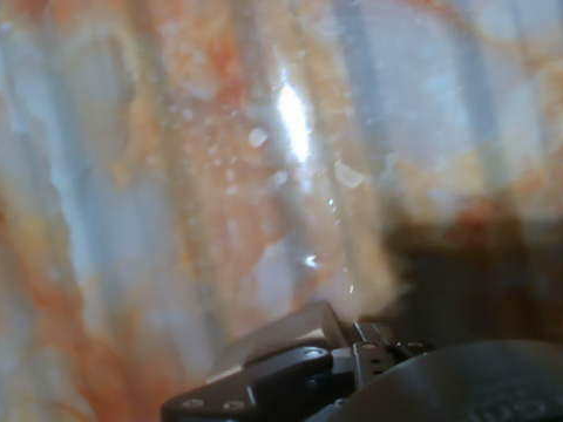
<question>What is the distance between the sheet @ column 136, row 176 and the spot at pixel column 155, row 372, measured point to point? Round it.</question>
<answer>9 centimeters</answer>
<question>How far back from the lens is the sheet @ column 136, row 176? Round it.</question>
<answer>24 centimeters</answer>
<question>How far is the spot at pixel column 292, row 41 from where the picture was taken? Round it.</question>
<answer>23 centimeters</answer>
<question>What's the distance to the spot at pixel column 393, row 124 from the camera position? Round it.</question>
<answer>23 centimeters</answer>
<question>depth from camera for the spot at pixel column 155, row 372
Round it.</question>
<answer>25 centimeters</answer>
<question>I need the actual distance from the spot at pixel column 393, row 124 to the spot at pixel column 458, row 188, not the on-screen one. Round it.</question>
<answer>4 centimeters</answer>
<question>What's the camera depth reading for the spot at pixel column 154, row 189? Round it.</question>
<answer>24 centimeters</answer>
